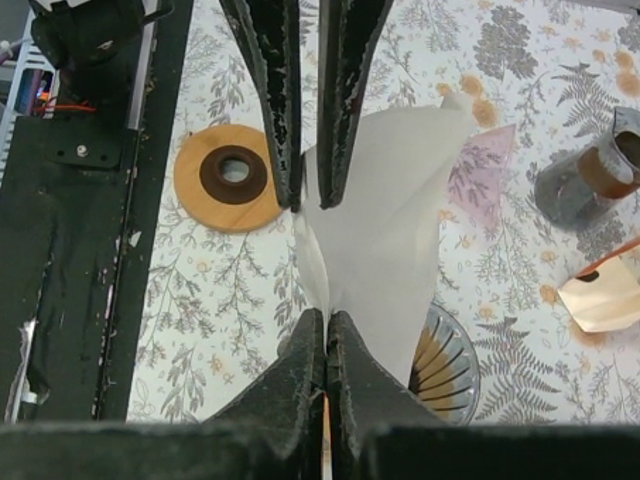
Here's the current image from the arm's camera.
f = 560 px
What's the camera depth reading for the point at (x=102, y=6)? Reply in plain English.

The camera is 0.461 m from the point at (x=102, y=6).

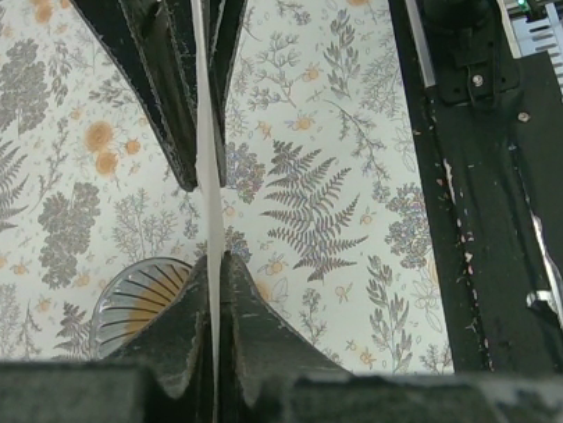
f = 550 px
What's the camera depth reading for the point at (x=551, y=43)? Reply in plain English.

The camera is 0.531 m from the point at (x=551, y=43).

